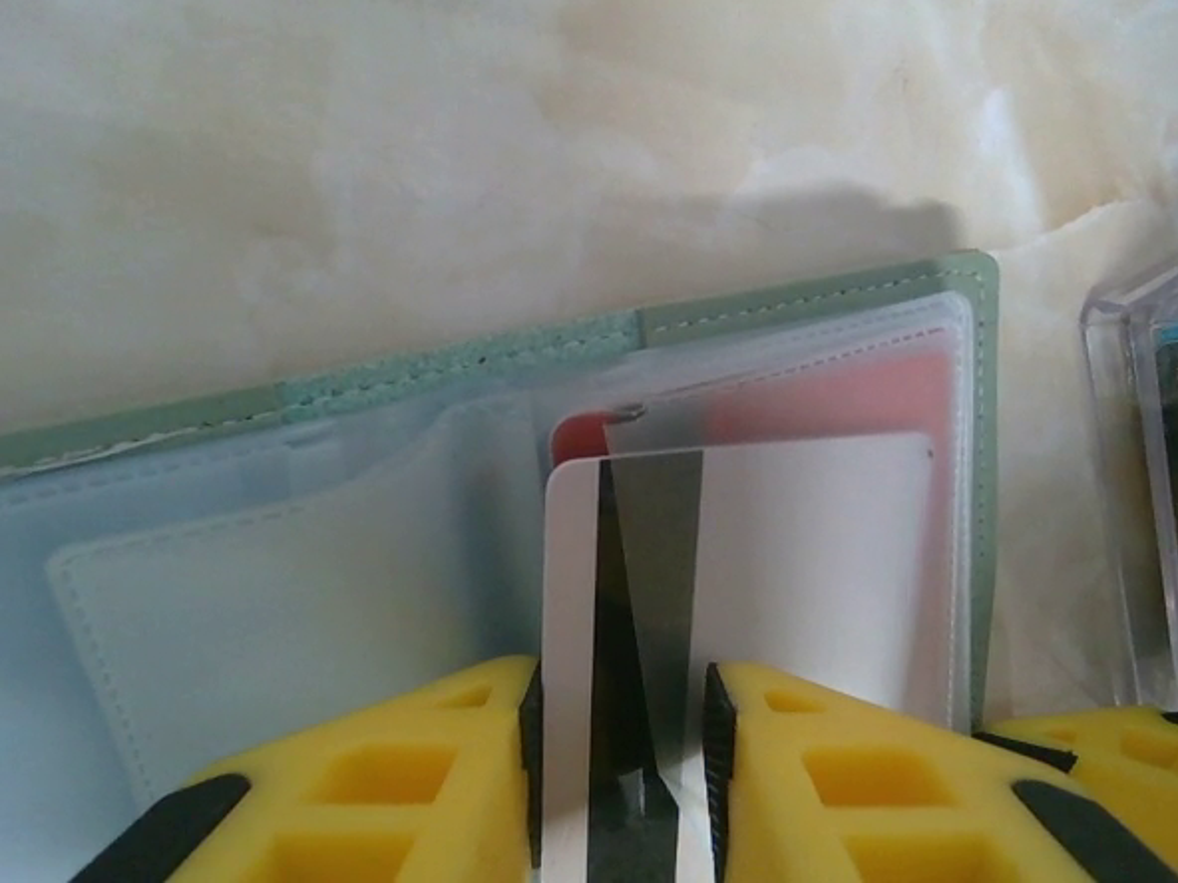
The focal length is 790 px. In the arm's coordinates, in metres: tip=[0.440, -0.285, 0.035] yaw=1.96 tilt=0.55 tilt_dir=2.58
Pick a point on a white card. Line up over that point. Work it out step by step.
White card: at (796, 565)
Where the gripper would land: (630, 697)
Error right in the picture ≈ 0.020 m
Error up in the picture ≈ 0.014 m
Picture right, in the arm's axes = (cos(yaw), sin(yaw)) = (cos(1.96), sin(1.96)) = (-0.379, 0.925)
Picture up, in the arm's axes = (-sin(yaw), cos(yaw)) = (-0.925, -0.379)
Move = error right · picture right + error up · picture up = 0.020 · (-0.379, 0.925) + 0.014 · (-0.925, -0.379) = (-0.021, 0.013) m
Target = tip + move = (0.440, -0.285) + (-0.021, 0.013) = (0.419, -0.272) m
Distance to move = √((-0.021)² + 0.013²) = 0.025 m
Lined up already (within 0.02 m)? 0.025 ≥ 0.02, so no
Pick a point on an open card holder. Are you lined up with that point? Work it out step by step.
Open card holder: at (796, 297)
Where the gripper would land: (630, 697)
Error right in the picture ≈ 0.033 m
Error up in the picture ≈ 0.047 m
Picture right, in the arm's axes = (cos(yaw), sin(yaw)) = (cos(1.96), sin(1.96)) = (-0.379, 0.925)
Picture up, in the arm's axes = (-sin(yaw), cos(yaw)) = (-0.925, -0.379)
Move = error right · picture right + error up · picture up = 0.033 · (-0.379, 0.925) + 0.047 · (-0.925, -0.379) = (-0.056, 0.013) m
Target = tip + move = (0.440, -0.285) + (-0.056, 0.013) = (0.384, -0.272) m
Distance to move = √((-0.056)² + 0.013²) = 0.057 m
Lined up (within 0.02 m)? 0.057 ≥ 0.02, so no
